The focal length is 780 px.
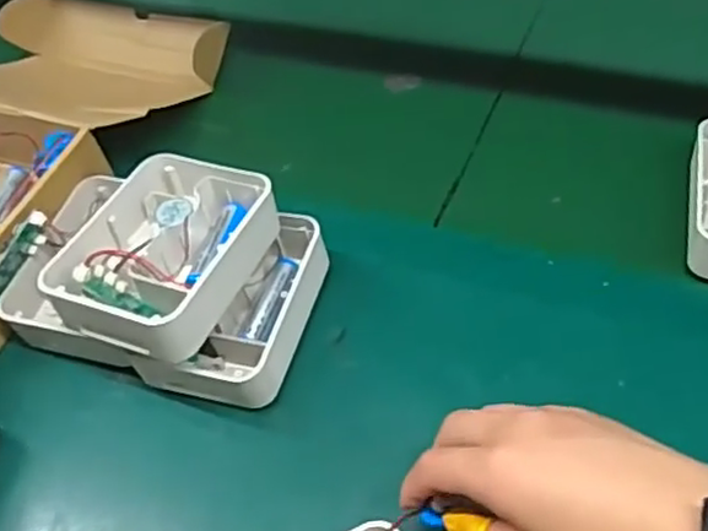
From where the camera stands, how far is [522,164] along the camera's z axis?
612mm

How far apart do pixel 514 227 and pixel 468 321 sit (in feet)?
0.311

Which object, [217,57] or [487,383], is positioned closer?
[487,383]

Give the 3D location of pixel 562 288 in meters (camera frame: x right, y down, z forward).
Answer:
(0.139, 0.015, 0.512)

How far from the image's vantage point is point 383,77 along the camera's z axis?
0.707 meters

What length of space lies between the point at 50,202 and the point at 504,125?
1.168 ft

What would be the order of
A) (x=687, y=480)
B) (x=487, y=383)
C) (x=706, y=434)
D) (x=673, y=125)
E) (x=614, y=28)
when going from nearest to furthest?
1. (x=687, y=480)
2. (x=706, y=434)
3. (x=487, y=383)
4. (x=673, y=125)
5. (x=614, y=28)

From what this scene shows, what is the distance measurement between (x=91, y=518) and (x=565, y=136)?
1.441ft

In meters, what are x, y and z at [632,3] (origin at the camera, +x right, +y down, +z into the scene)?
(0.251, -0.237, 0.679)

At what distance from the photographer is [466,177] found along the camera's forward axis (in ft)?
2.013

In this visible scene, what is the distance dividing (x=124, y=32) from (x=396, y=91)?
0.275m

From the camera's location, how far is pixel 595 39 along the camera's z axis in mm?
706

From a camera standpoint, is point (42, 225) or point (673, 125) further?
point (673, 125)

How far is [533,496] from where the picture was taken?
33.6cm

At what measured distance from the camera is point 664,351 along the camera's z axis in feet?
1.541

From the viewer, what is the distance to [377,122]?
2.200 ft

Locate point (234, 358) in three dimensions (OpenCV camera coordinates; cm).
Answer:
(-7.6, 6.0, 51.1)

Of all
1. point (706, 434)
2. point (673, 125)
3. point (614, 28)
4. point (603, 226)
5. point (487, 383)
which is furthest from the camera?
point (614, 28)

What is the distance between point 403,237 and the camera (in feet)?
1.871

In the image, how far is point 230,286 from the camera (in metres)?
0.486

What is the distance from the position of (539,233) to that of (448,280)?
0.267 ft

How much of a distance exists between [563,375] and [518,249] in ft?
0.340
